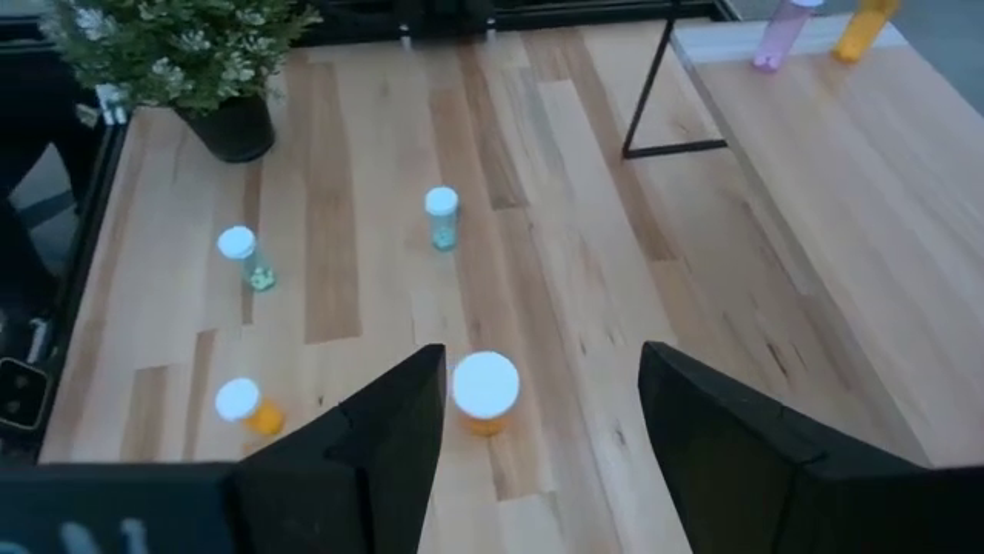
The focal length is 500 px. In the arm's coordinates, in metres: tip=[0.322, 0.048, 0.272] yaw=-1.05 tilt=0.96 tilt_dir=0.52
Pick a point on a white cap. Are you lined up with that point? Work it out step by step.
White cap: at (486, 376)
Where the gripper would land if lowered straight down: (513, 541)
Error right in the image ≈ -0.019 m
Error up in the image ≈ 0.091 m
Image right, in the arm's axes = (cos(yaw), sin(yaw)) = (cos(-1.05), sin(-1.05)) = (0.498, -0.867)
Image up, in the arm's axes = (-sin(yaw), cos(yaw)) = (0.867, 0.498)
Move = error right × image right + error up × image up = -0.019 × (0.498, -0.867) + 0.091 × (0.867, 0.498) = (0.069, 0.062) m
Goal = tip + move = (0.322, 0.048) + (0.069, 0.062) = (0.391, 0.110) m
Length of the move = √(0.069² + 0.062²) = 0.093 m
Lined up (within 0.02 m)? 0.093 ≥ 0.02, so no
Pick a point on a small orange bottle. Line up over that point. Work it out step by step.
Small orange bottle: at (846, 51)
Where the gripper would land if lowered straight down: (513, 541)
Error right in the image ≈ 0.265 m
Error up in the image ≈ 0.332 m
Image right, in the arm's axes = (cos(yaw), sin(yaw)) = (cos(-1.05), sin(-1.05)) = (0.498, -0.867)
Image up, in the arm's axes = (-sin(yaw), cos(yaw)) = (0.867, 0.498)
Move = error right × image right + error up × image up = 0.265 × (0.498, -0.867) + 0.332 × (0.867, 0.498) = (0.420, -0.064) m
Goal = tip + move = (0.322, 0.048) + (0.420, -0.064) = (0.742, -0.016) m
Length of the move = √(0.420² + (-0.064)²) = 0.425 m
Lined up already (within 0.02 m)? 0.425 ≥ 0.02, so no
